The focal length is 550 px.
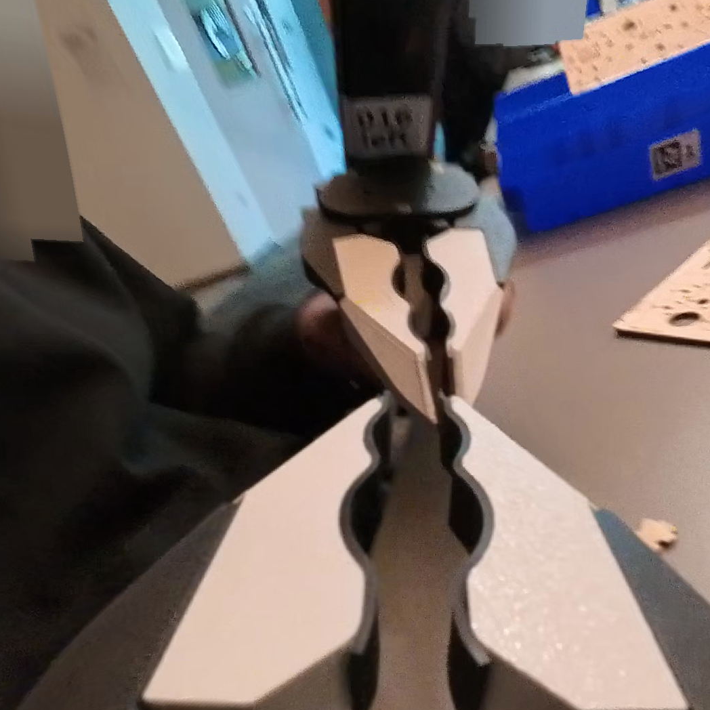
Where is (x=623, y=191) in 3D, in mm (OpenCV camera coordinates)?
(248, -145, 504)

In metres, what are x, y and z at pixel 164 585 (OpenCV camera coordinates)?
(-0.027, 0.034, 0.078)

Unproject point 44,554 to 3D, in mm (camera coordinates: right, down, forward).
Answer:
(-119, 79, 218)

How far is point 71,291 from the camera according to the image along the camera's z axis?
319 millimetres

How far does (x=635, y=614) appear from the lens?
0.07 m

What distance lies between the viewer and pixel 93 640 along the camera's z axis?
70mm

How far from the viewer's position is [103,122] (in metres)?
4.08

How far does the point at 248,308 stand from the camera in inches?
15.58

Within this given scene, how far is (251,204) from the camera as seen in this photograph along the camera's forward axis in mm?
4652

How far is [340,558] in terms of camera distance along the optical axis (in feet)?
0.26

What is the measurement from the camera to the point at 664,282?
35.1cm

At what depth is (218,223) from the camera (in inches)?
169.64
